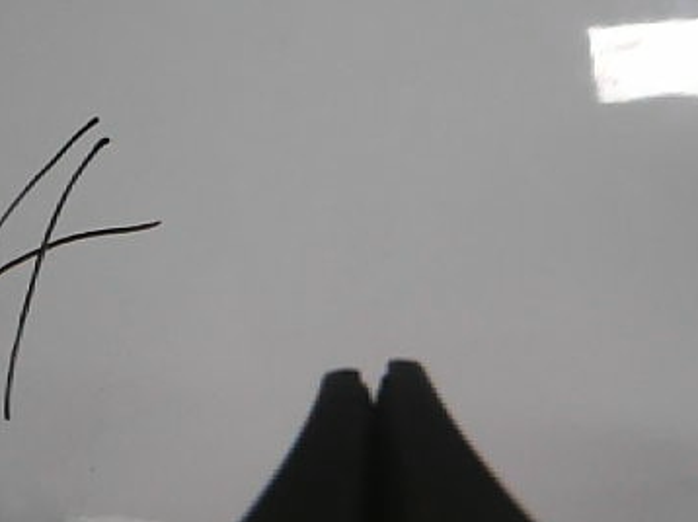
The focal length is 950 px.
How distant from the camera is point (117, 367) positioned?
0.371 meters

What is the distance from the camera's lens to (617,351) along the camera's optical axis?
0.969ft

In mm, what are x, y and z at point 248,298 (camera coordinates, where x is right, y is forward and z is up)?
(-37, 356, -14)

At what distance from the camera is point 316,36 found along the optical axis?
14.90 inches

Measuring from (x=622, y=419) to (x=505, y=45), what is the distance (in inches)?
5.45

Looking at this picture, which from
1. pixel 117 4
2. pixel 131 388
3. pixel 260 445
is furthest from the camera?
pixel 117 4

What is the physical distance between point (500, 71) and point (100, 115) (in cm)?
17.8

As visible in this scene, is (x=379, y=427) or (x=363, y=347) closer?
(x=379, y=427)

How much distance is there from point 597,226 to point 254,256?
0.128 m

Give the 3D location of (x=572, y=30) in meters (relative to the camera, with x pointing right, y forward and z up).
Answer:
(0.079, 0.332, 0.082)

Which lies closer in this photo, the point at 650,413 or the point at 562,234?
the point at 650,413

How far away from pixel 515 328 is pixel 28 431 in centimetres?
19.4

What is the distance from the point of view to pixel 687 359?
286 mm

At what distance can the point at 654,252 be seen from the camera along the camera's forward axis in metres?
0.299

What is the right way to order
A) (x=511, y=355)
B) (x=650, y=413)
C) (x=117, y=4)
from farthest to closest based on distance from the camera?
1. (x=117, y=4)
2. (x=511, y=355)
3. (x=650, y=413)

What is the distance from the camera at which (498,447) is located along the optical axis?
11.91 inches

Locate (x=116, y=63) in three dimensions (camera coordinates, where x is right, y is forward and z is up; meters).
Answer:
(-0.103, 0.419, 0.087)

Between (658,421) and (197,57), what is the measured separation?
0.235 metres

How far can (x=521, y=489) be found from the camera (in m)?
0.296

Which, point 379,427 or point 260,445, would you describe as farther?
point 260,445

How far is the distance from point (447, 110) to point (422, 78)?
0.058 ft

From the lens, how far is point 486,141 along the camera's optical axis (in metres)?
0.335

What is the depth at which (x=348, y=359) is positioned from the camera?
33.3 cm
